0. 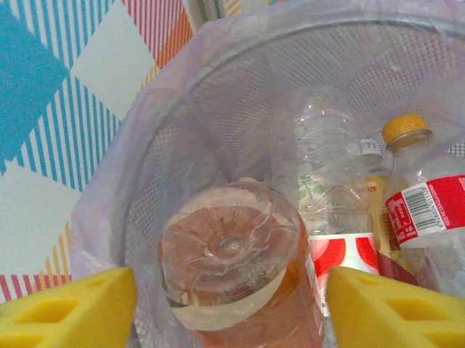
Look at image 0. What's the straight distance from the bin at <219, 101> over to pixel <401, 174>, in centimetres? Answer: 13.6cm
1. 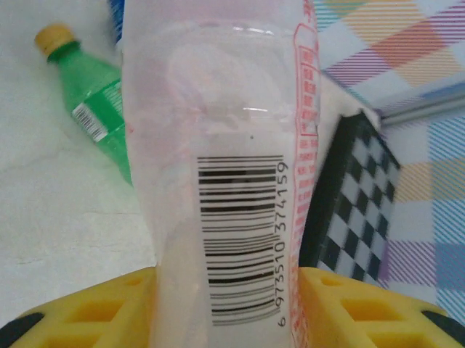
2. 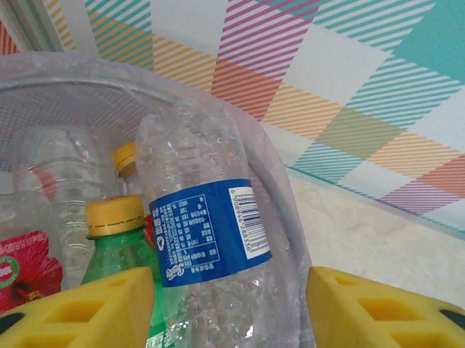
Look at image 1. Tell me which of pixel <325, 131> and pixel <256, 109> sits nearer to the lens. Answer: pixel <256, 109>
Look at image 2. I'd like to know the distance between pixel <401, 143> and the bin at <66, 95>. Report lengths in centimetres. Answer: 40.3cm
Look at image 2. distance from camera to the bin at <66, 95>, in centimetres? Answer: 18.5cm
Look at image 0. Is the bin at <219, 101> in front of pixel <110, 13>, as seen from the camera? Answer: yep
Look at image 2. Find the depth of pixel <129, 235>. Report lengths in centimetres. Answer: 14.5cm
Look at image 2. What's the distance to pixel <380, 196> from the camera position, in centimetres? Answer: 51.9cm
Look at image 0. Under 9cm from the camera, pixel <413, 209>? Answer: nope
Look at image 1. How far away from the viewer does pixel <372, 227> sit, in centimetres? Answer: 49.9cm
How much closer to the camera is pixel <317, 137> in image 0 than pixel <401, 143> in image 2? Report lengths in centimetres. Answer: 18.3cm
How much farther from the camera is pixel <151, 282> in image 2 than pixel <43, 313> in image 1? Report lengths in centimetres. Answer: 2.9cm
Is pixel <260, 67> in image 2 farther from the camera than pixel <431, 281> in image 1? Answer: nope
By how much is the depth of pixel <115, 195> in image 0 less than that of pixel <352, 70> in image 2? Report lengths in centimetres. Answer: 18.2cm
